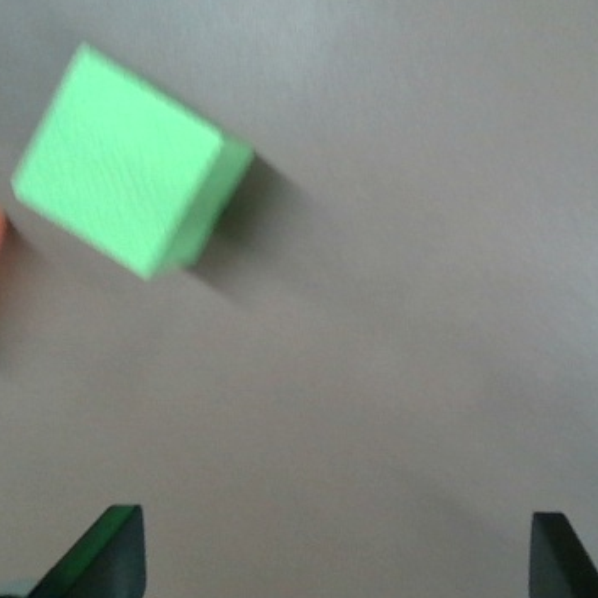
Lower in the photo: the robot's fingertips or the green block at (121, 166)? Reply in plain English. In the photo, the robot's fingertips appear lower than the green block at (121, 166).
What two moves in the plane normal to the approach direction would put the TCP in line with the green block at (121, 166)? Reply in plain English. 3.4 inches to the left and 4.1 inches up.
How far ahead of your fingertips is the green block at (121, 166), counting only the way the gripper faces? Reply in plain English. About 3.5 inches, forward only.
